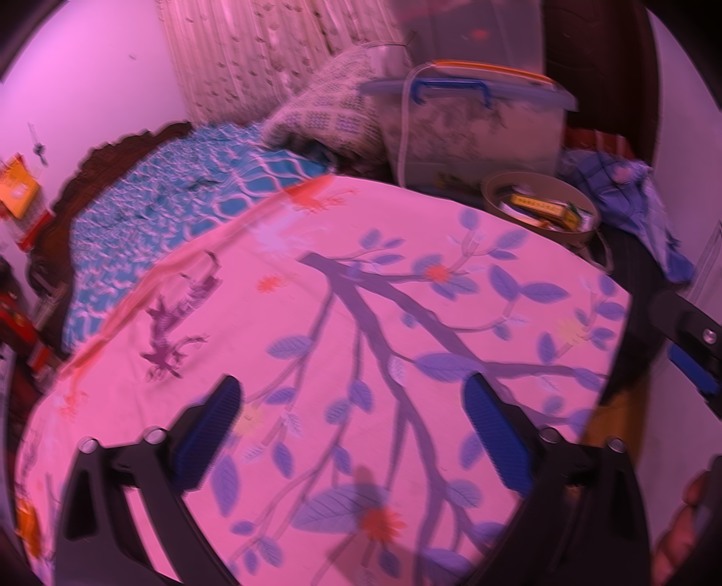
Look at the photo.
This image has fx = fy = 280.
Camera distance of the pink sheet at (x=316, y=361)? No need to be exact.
9 inches

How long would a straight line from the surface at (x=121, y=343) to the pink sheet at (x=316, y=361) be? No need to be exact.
14 inches

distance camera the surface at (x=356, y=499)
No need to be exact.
6 inches

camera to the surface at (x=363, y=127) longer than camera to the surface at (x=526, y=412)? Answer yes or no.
Yes

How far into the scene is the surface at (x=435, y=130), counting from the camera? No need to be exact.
19 inches

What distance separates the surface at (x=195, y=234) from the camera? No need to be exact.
21 inches

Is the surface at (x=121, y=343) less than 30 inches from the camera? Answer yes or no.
Yes

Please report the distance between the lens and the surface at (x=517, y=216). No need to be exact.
15 inches

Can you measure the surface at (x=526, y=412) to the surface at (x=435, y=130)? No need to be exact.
21 inches

